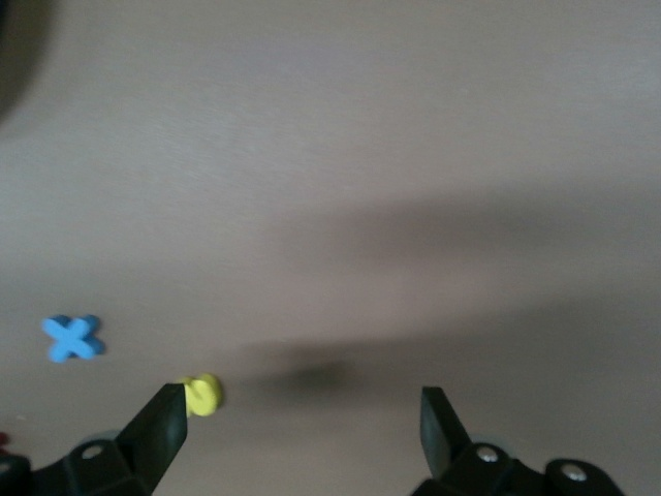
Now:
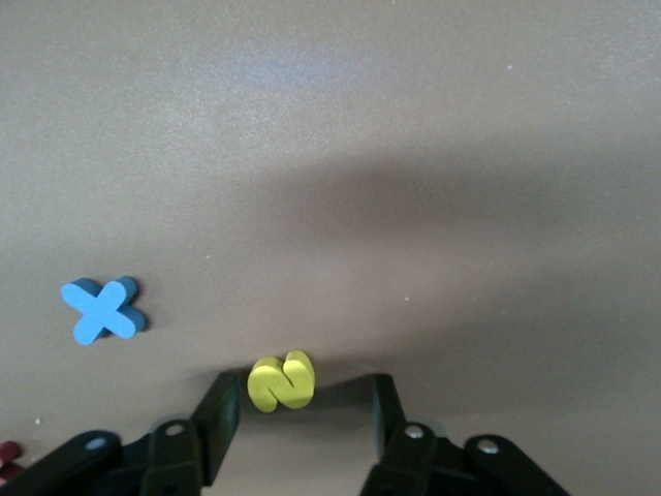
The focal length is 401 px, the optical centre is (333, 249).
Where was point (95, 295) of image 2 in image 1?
[66, 327]
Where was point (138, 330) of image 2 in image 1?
[96, 353]
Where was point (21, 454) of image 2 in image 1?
[7, 442]
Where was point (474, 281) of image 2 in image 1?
[336, 330]
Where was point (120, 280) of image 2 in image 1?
[84, 318]
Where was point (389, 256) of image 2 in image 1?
[274, 309]
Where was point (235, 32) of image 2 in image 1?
[168, 152]
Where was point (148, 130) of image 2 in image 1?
[108, 214]
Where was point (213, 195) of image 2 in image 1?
[151, 260]
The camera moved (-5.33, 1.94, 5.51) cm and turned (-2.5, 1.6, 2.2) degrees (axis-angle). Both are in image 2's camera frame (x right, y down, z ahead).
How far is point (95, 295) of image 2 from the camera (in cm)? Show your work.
Same point in image 1: (66, 327)
Lens distortion: small
Without the rotation = (66, 327) rotated by (2.5, -1.6, -2.2) degrees = (55, 321)
Shift in x = 55 − 95 = -40 px
Pixels from centre = 55 − 333 = -278 px
Depth = (focal length × move right − pixels from centre × move ahead) ÷ shift = (401 × (-5.33) − (-278) × 5.51) ÷ (-40) = (-2137.33 − (-1531.78)) ÷ (-40) = -605.55 ÷ (-40) = 15.1 cm
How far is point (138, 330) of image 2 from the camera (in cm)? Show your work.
Same point in image 1: (96, 353)
Lens distortion: small
Without the rotation = (96, 353) rotated by (2.5, -1.6, -2.2) degrees = (87, 345)
Shift in x = 87 − 138 = -51 px
Pixels from centre = 87 − 333 = -246 px
Depth = (focal length × move right − pixels from centre × move ahead) ÷ shift = (401 × (-5.33) − (-246) × 5.51) ÷ (-51) = (-2137.33 − (-1355.46)) ÷ (-51) = -781.87 ÷ (-51) = 15.3 cm
